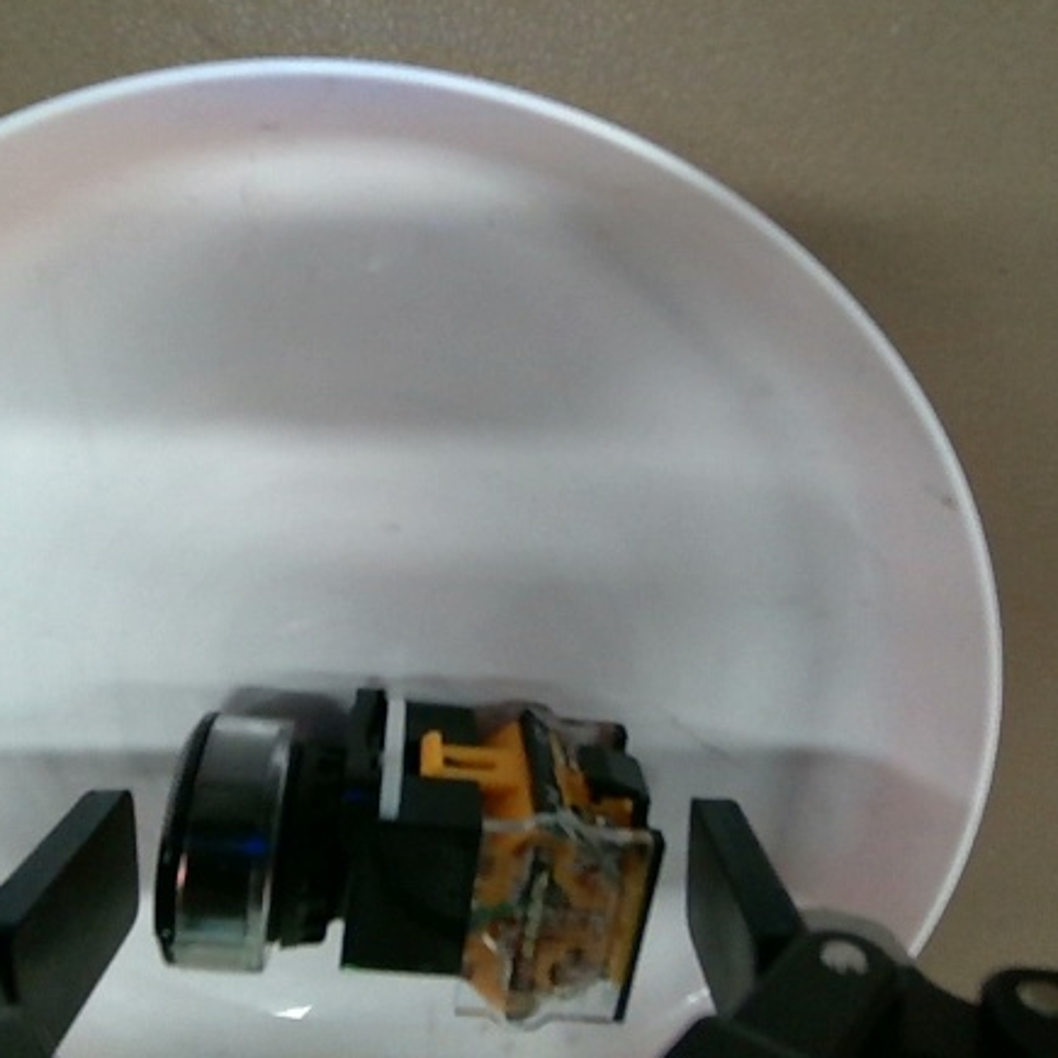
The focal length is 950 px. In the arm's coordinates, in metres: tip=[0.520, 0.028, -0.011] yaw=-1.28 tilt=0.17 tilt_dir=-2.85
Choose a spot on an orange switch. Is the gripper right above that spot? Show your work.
Orange switch: pixel (431, 852)
Going straight down, the gripper lands at: (420, 820)
Error right in the image ≈ 0.004 m
Error up in the image ≈ 0.021 m (measured parallel to the ground, though from here the point appears below the landing spot)
Image right, in the arm's axes = (cos(yaw), sin(yaw)) = (cos(-1.28), sin(-1.28)) = (0.287, -0.958)
Image up, in the arm's axes = (-sin(yaw), cos(yaw)) = (0.958, 0.287)
Move = error right * image right + error up * image up = 0.004 * (0.287, -0.958) + 0.021 * (0.958, 0.287) = (0.021, 0.002) m
Goal = tip + move = (0.520, 0.028) + (0.021, 0.002) = (0.541, 0.030) m
Length of the move = sqrt(0.021^2 + 0.002^2) = 0.021 m
Lined up (within 0.02 m)? 0.021 >= 0.02, so no
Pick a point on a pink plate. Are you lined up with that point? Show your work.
Pink plate: pixel (334, 378)
Going straight down, the gripper lands at: (420, 820)
Error right in the image ≈ -0.008 m
Error up in the image ≈ 0.080 m
Image right, in the arm's axes = (cos(yaw), sin(yaw)) = (cos(-1.28), sin(-1.28)) = (0.287, -0.958)
Image up, in the arm's axes = (-sin(yaw), cos(yaw)) = (0.958, 0.287)
Move = error right * image right + error up * image up = -0.008 * (0.287, -0.958) + 0.080 * (0.958, 0.287) = (0.074, 0.031) m
Goal = tip + move = (0.520, 0.028) + (0.074, 0.031) = (0.594, 0.059) m
Length of the move = sqrt(0.074^2 + 0.031^2) = 0.080 m
Lined up (within 0.02 m)? 0.080 >= 0.02, so no
